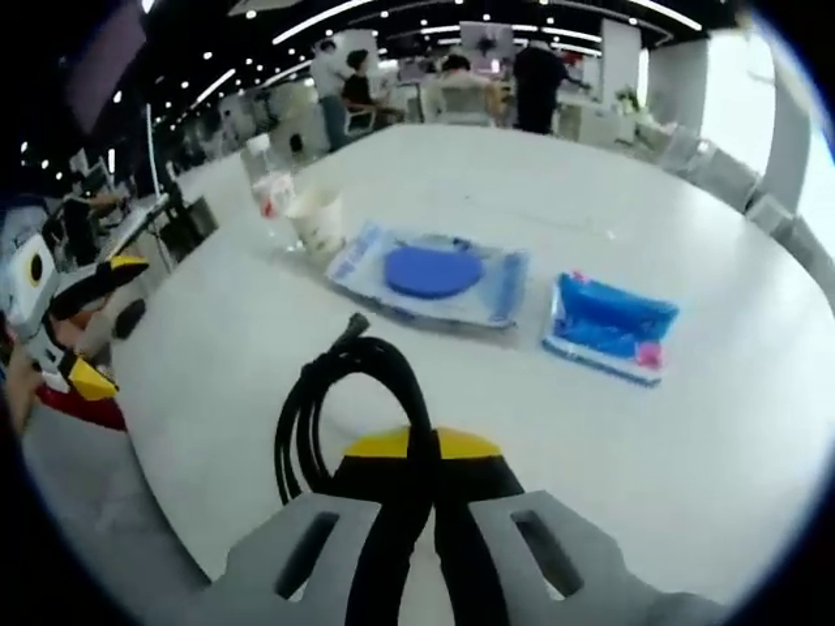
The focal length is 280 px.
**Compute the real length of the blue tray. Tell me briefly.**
Maybe 0.104 metres.

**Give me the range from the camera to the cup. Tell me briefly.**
0.284 metres, roughly.

